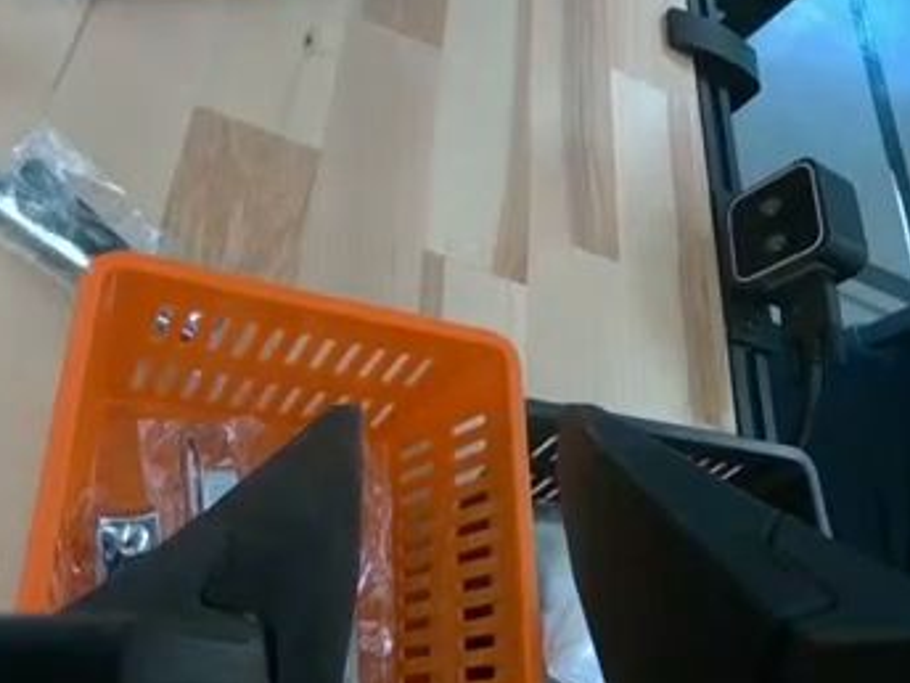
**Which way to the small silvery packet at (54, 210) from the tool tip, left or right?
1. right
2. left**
2

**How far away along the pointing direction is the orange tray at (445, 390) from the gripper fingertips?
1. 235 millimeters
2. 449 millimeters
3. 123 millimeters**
3

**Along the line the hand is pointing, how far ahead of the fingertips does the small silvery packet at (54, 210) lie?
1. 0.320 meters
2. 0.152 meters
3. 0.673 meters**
2

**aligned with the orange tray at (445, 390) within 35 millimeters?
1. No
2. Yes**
1

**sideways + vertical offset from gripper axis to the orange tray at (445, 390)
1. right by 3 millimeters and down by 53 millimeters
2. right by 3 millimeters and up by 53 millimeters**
1

